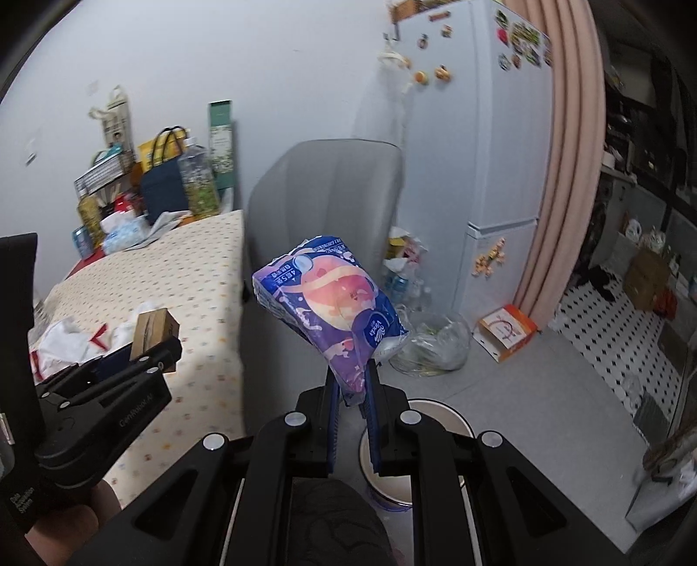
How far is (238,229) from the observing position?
1.829 feet

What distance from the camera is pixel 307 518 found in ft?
0.864

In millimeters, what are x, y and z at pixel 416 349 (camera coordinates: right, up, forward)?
(263, -198, 1001)

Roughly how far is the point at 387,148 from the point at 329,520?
630mm

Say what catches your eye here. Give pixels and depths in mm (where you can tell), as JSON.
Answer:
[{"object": "clear plastic bag", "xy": [436, 344]}, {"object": "orange box", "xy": [508, 333], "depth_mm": 1060}, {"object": "white bin", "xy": [440, 412], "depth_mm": 529}]

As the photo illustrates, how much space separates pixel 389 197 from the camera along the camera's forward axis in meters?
0.433

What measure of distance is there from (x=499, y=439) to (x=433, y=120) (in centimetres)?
104.2

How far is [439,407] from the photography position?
1.733 feet

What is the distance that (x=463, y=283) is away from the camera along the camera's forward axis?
97.8 centimetres

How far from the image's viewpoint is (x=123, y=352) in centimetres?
14.7

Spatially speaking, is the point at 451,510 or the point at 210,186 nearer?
the point at 451,510

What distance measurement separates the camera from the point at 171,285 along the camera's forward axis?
38.2cm

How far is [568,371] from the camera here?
951 millimetres

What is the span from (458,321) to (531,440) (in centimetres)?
58.6

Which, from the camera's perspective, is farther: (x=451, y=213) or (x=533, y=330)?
(x=533, y=330)

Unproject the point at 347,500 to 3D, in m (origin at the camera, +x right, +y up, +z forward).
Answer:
(-0.001, -0.298, 0.313)

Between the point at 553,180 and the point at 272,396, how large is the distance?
4.163 ft

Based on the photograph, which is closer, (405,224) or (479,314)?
(479,314)
